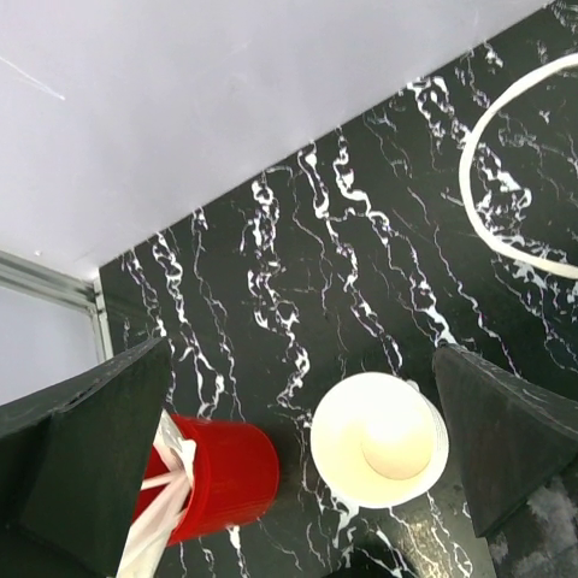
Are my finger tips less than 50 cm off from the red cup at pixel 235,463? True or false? True
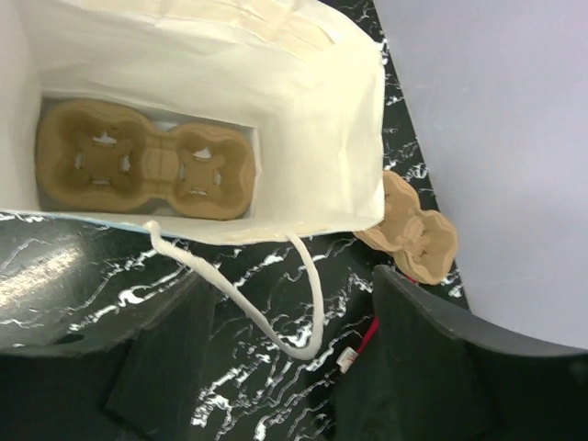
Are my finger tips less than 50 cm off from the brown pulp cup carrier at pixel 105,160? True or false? True
